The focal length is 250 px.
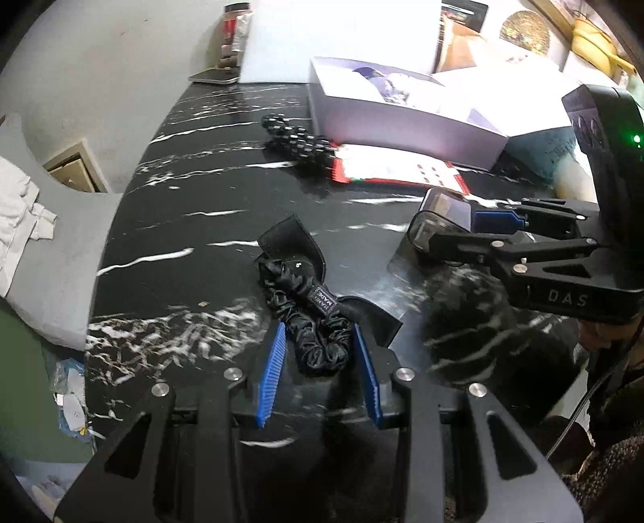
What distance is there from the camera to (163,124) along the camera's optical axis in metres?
0.26

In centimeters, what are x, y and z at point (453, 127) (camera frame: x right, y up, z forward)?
(14.1, 13.8, 20.4)

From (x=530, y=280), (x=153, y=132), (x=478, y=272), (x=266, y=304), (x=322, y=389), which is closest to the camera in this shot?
(x=530, y=280)

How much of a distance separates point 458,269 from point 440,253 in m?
0.04

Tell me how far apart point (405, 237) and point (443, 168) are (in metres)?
0.12

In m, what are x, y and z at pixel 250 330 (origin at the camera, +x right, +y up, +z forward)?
(-0.038, -0.039, 0.129)

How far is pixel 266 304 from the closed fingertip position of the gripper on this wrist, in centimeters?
3.2

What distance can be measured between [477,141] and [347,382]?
278 millimetres

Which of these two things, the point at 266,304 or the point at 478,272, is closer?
the point at 266,304

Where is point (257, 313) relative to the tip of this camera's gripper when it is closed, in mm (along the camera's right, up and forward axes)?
(-34, 4, 4)

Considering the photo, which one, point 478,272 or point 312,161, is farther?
point 312,161

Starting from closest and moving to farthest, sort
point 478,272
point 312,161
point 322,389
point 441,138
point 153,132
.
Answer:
point 322,389, point 478,272, point 312,161, point 441,138, point 153,132

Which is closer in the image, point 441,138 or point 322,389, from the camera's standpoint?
point 322,389

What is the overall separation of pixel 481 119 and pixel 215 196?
0.34 meters

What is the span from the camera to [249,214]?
17.4 centimetres

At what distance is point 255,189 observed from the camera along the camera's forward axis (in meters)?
0.19

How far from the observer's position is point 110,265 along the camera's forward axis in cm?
14.0

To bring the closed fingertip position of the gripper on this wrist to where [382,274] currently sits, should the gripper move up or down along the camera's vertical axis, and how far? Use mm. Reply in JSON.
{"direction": "up", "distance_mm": 25}

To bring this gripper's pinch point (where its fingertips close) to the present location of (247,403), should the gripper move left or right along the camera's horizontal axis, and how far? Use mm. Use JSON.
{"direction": "left", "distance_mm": 22}

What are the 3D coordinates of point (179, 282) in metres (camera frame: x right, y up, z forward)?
(-0.089, -0.015, 0.140)

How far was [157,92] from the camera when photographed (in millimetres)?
444

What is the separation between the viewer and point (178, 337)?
12.1cm

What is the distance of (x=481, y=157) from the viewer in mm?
235

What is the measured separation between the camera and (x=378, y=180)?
0.20 m

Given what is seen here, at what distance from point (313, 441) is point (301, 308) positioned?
72 millimetres

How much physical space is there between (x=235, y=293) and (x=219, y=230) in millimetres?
52

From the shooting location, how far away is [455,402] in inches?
2.42
